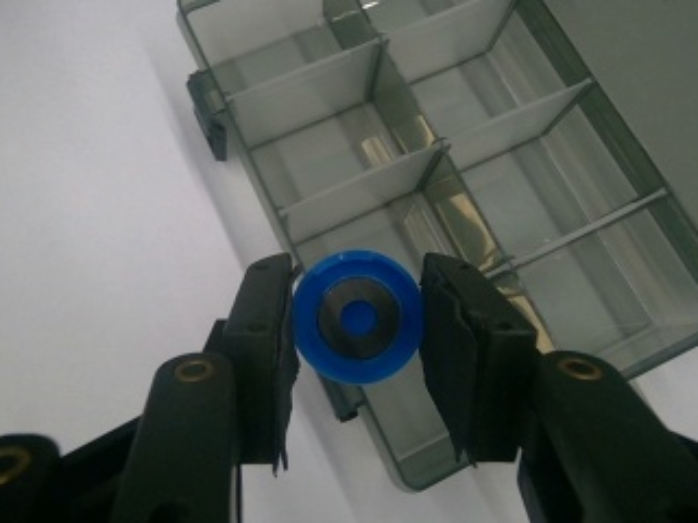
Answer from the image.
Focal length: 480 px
Operator: Give me the range from the camera to the round blue plastic disc at (356, 317). Tell me briefly.
Robot: Somewhere near 9.5cm.
Operator: What depth would a depth sensor at the camera report for the spot at pixel (110, 86)? Answer in a sentence.
Robot: That's 21.1cm.
Operator: So how far is the round blue plastic disc at (356, 317) from the spot at pixel (110, 86)? Tell me briefly.
Robot: Estimated: 18.6cm.
Operator: Can you tell me whether the spot at pixel (470, 162) or the spot at pixel (360, 271) is closer to the camera? Tell me briefly.
Robot: Closer: the spot at pixel (360, 271)
Operator: depth of the spot at pixel (31, 59)
Tell me briefly.
Robot: Approximately 21.1cm.
Operator: Give an estimate of the distance between the spot at pixel (289, 242) and the spot at pixel (389, 417). Tell me briefly.
Robot: Somewhere around 8.2cm.
Operator: Can you tell me which is farther away, the spot at pixel (389, 417) or the spot at pixel (289, 242)? Tell me briefly.
Robot: The spot at pixel (389, 417), by depth.
